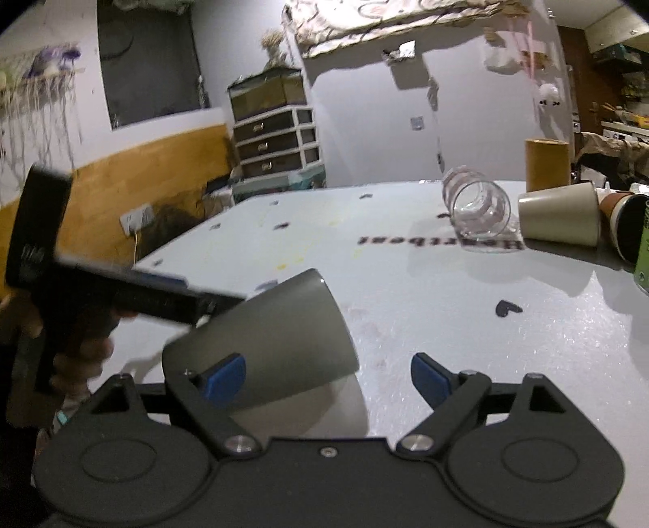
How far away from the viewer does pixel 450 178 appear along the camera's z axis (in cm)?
38.7

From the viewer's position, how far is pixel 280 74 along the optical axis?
1.04m

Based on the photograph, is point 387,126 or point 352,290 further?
point 387,126

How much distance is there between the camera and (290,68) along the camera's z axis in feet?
3.52

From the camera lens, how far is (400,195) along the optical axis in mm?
577

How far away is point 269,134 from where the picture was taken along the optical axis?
116.7cm

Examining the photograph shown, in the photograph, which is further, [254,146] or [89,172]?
[254,146]

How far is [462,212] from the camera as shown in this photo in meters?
0.36

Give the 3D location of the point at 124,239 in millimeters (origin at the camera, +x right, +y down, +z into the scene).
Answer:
(-859, -179, 1032)

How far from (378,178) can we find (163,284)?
1282 millimetres

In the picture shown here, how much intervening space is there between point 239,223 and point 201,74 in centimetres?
138.3

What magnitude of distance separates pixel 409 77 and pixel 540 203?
104.0cm

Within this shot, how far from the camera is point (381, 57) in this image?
3.273 feet

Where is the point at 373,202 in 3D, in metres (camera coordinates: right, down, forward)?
(0.082, -0.156, 0.571)

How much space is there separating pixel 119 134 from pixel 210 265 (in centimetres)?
105.3

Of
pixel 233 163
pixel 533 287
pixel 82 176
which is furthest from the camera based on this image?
pixel 233 163

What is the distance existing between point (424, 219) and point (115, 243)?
3.827 ft

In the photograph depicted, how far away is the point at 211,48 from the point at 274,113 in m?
0.77

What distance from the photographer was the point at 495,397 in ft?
0.26

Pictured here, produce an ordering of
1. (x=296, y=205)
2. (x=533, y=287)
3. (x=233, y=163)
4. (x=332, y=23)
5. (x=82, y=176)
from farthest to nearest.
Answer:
(x=233, y=163) → (x=332, y=23) → (x=82, y=176) → (x=296, y=205) → (x=533, y=287)

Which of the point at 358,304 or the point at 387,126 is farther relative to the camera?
the point at 387,126

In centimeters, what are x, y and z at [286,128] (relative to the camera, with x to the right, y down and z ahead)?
(-18.8, -63.7, 113.3)

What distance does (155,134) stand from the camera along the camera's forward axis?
1100 millimetres
